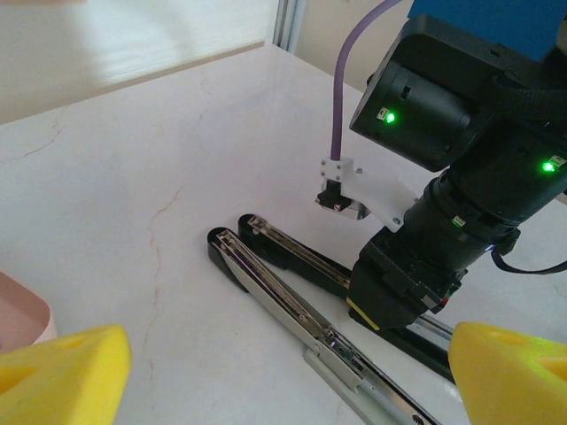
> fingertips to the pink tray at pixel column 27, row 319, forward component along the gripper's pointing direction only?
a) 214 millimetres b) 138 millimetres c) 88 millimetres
b
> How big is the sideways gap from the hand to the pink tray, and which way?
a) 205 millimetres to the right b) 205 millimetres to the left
b
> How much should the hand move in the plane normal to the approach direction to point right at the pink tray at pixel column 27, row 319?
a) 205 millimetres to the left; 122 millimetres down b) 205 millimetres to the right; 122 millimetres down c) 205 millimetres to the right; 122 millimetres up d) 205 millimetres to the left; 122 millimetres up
a
